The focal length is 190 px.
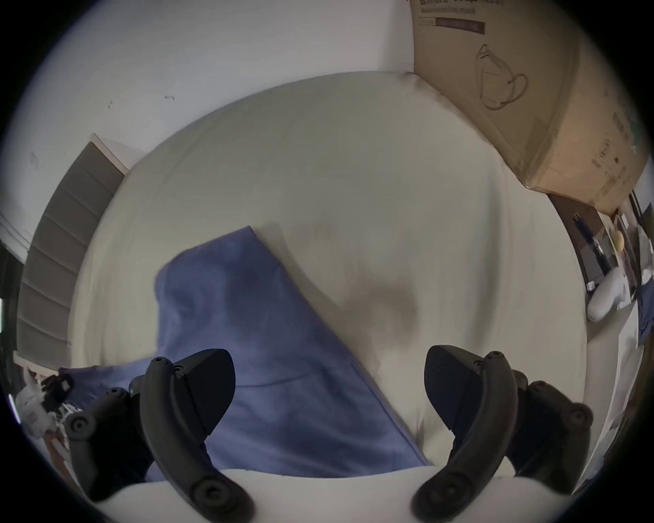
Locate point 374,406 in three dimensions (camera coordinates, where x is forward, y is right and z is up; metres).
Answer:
(0.105, 0.033, -0.098)

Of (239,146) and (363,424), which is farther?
(239,146)

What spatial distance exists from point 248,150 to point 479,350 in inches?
15.68

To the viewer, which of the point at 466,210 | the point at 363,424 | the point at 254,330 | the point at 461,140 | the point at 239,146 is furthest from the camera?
the point at 239,146

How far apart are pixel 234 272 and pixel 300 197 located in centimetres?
10.5

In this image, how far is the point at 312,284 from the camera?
0.160 meters

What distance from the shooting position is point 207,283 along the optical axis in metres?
0.166

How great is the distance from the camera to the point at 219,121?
414 mm

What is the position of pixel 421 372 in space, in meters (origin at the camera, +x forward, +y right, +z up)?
(0.116, 0.069, -0.081)

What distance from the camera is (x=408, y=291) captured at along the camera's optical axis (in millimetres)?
144

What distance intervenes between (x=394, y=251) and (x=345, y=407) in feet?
0.422

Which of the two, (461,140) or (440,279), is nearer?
(440,279)

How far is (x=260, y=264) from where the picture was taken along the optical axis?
16.7 cm

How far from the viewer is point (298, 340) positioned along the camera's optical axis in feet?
0.431

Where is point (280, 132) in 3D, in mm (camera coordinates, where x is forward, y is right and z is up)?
(284, -81, 226)

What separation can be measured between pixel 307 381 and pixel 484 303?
154 millimetres

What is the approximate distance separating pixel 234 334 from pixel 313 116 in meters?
0.364

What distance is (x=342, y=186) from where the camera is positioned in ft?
0.660

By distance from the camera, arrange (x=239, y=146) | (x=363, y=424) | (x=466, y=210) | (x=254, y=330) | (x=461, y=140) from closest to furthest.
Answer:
(x=363, y=424)
(x=254, y=330)
(x=466, y=210)
(x=461, y=140)
(x=239, y=146)

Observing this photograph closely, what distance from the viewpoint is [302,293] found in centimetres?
15.8

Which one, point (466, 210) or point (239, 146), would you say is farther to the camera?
point (239, 146)

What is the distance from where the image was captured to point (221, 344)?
144 millimetres

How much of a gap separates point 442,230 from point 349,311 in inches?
4.49
